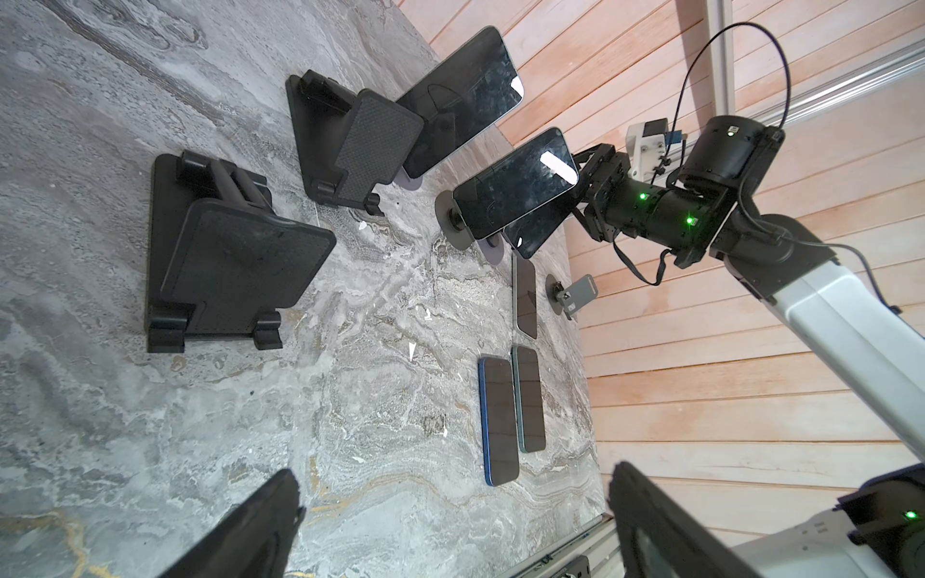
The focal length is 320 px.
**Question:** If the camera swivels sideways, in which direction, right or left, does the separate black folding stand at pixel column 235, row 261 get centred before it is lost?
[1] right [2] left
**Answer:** 2

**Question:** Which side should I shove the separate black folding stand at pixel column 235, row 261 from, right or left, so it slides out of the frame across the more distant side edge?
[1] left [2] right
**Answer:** 1

